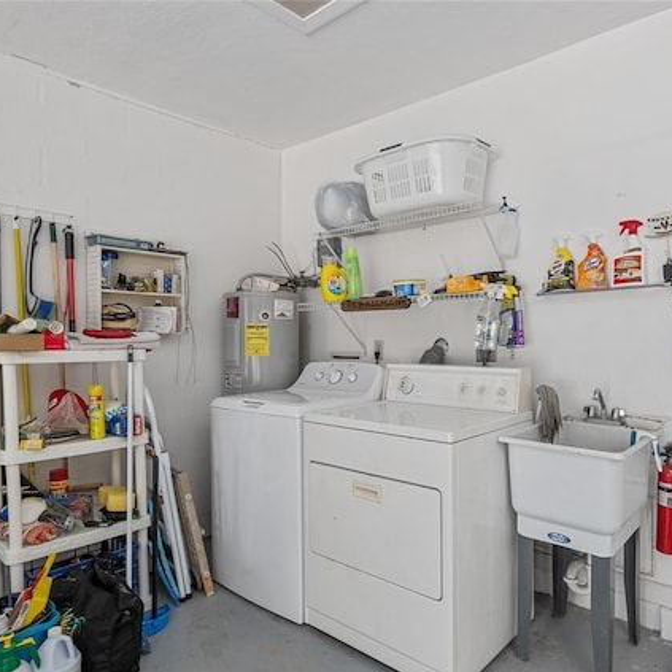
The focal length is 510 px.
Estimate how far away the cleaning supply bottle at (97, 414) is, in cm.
214.3
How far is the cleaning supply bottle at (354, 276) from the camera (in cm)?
274.6
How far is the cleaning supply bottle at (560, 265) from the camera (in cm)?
227.3
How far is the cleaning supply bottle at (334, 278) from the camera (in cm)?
274.2
